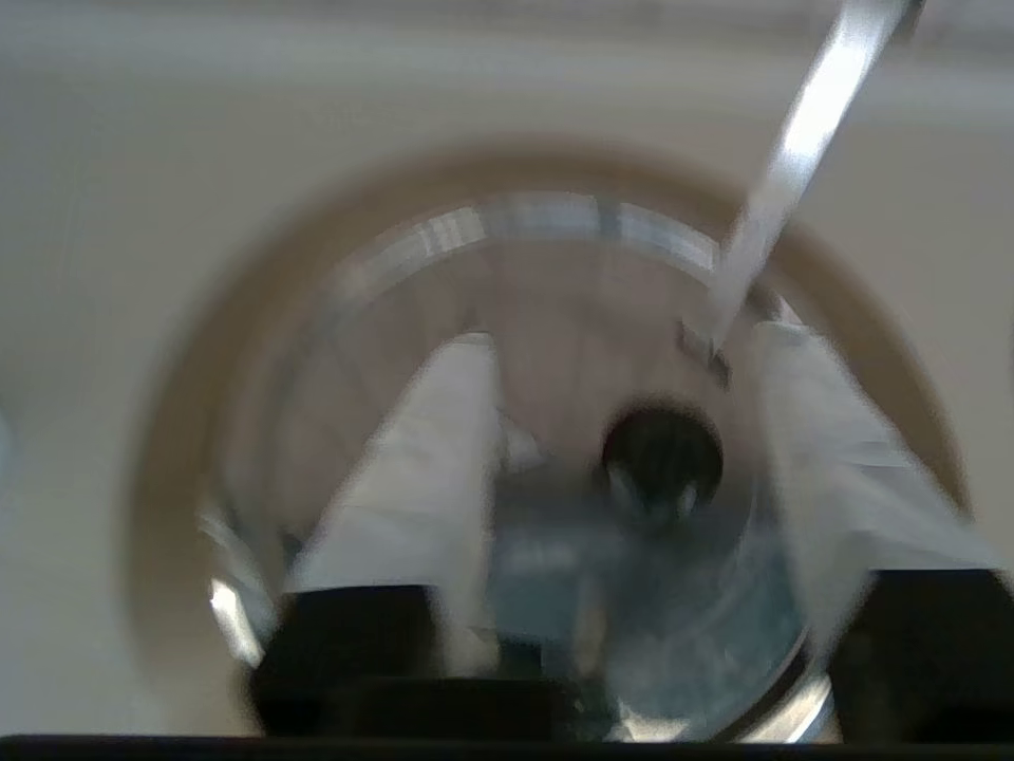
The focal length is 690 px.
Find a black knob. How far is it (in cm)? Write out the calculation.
Location: (661, 458)
Edges: (605, 438), (719, 480)
Size in the image = sqrt((719 - 605)**2 + (480 - 438)**2) = 121 px
True size ~ 4.4 cm
Distance from the camera = focal length * true size / size in the image = 690 * 4.4 / 121 = 25.1 cm
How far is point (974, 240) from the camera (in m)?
0.348
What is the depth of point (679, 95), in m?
0.373
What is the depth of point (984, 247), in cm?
34.6
